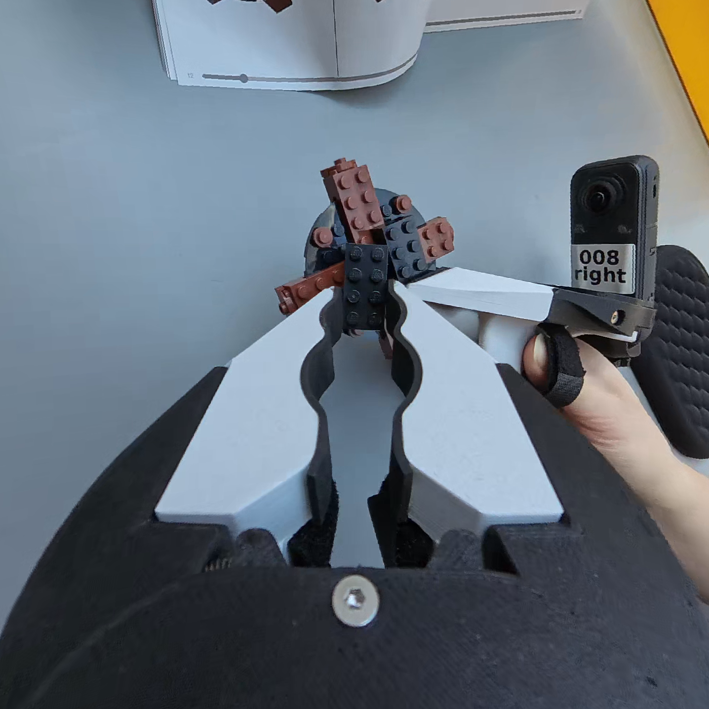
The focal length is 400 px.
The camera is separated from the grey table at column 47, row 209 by 19 centimetres.
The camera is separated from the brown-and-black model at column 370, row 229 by 16 centimetres.
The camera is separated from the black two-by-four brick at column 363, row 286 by 15 centimetres.
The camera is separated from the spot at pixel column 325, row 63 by 23 centimetres.
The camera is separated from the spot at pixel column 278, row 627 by 5 centimetres.
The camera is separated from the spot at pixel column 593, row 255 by 24 centimetres.
